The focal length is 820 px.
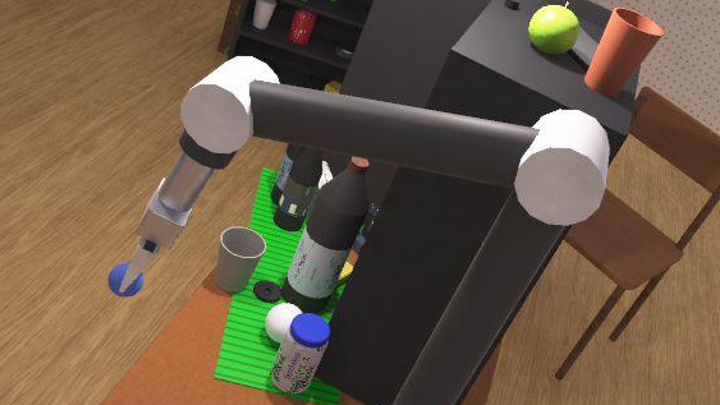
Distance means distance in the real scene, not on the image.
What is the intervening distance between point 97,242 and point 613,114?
6.130 ft

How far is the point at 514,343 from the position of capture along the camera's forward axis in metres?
2.780

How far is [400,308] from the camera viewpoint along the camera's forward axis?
4.019 feet

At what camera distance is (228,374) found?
1299 millimetres

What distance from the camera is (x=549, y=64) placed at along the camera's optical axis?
1082 millimetres

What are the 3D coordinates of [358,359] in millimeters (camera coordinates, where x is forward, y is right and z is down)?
(1302, -2, 249)

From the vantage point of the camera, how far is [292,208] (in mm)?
1592

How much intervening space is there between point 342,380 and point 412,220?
13.42 inches

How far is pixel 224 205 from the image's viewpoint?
284.4 cm

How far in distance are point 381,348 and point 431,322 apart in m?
0.104

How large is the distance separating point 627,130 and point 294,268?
2.143 feet

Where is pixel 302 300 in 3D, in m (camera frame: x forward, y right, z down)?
(1.446, -0.101, 0.173)

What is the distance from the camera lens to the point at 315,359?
1266 millimetres

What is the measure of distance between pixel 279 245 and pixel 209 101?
73.2cm

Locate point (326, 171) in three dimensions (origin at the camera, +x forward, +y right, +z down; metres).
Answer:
(1.669, -0.068, -0.062)

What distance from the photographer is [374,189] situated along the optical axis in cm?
203.1

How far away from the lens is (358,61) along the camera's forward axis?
1876mm

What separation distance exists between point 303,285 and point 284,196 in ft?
0.761
